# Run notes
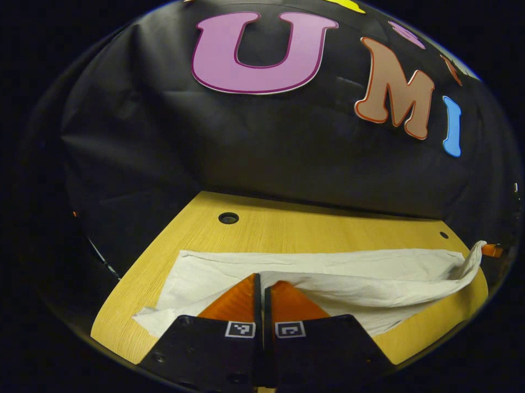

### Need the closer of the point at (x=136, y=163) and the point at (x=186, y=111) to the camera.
point at (x=186, y=111)

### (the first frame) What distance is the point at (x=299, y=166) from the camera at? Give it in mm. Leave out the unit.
411

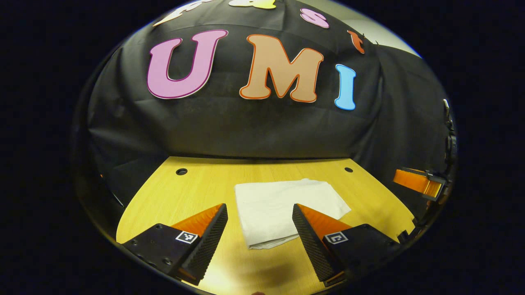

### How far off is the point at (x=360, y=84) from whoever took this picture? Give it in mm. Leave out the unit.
355

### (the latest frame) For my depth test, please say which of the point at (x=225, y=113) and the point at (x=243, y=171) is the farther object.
point at (x=243, y=171)

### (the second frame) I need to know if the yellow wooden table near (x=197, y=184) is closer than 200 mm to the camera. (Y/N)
N

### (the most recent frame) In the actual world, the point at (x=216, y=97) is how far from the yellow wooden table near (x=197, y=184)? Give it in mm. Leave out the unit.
340

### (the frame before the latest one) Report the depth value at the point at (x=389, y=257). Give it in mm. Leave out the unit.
319

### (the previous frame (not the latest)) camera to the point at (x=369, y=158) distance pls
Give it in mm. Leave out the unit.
372

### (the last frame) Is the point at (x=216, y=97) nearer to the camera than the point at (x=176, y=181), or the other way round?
point at (x=216, y=97)

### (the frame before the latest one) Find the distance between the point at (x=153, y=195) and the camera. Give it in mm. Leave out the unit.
465

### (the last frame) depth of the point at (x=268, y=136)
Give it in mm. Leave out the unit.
466

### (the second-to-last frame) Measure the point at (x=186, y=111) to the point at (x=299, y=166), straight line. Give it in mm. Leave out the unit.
309

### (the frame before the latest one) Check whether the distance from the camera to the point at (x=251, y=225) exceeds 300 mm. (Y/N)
Y

